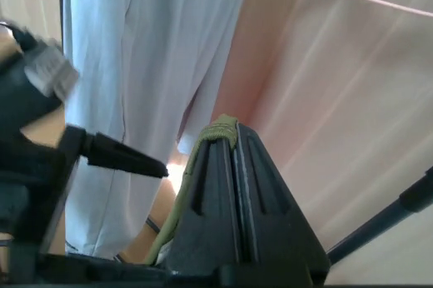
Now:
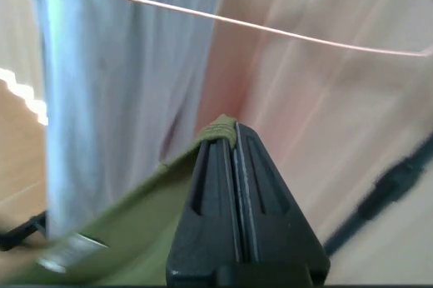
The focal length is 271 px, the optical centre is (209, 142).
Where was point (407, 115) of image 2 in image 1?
out of view
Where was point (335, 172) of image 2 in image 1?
[363, 158]
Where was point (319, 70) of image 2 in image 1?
[360, 44]
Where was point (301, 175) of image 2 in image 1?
[326, 158]
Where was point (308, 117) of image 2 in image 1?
[341, 97]
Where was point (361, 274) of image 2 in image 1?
[378, 264]
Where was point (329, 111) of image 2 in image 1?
[365, 91]
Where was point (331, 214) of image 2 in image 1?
[354, 201]
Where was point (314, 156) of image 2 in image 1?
[342, 140]
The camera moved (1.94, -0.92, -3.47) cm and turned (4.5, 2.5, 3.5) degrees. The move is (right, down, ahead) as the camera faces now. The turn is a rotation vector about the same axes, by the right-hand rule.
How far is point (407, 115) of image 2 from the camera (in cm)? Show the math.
Match in image 1: out of view, so can't triangulate
Estimated depth ~ 51.2 cm
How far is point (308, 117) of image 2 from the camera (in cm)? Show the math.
Match in image 1: (341, 97)
Lens distortion: small
Corrected for the turn = (341, 97) rotated by (-4.5, -2.5, -3.5) degrees = (323, 112)
Shift in x = 323 - 308 = 15 px
Pixels from centre = 323 - 209 = 114 px
Depth = (focal length * move right - pixels from centre * move ahead) / shift = (271 * 1.94 - 114 * (-3.47)) / 15 = (525.74 - (-395.58)) / 15 = 921.32 / 15 = 61.4 cm
